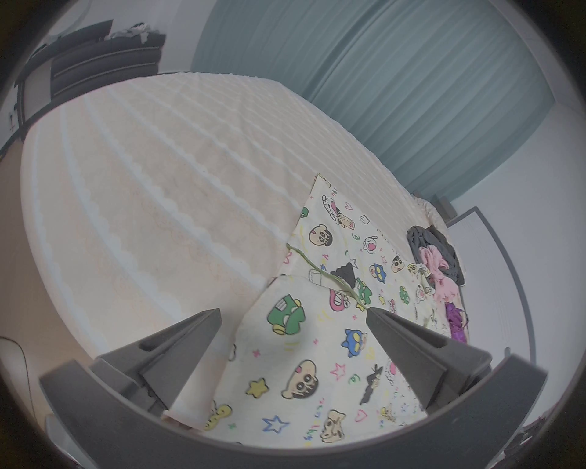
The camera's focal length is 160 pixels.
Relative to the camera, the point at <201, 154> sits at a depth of 22.2 centimeters.
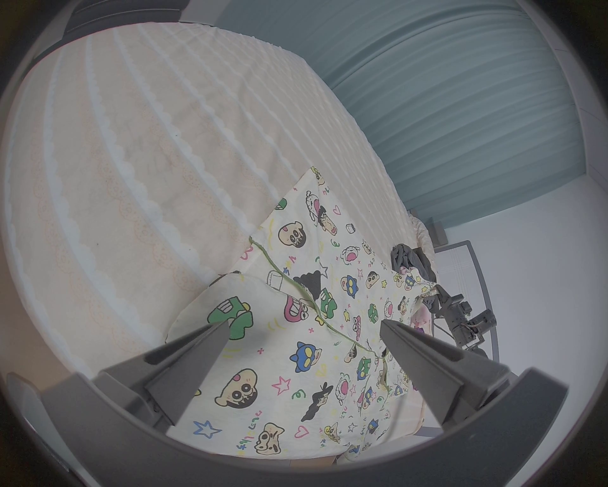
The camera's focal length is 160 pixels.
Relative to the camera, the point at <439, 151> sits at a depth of 101.0 centimeters.
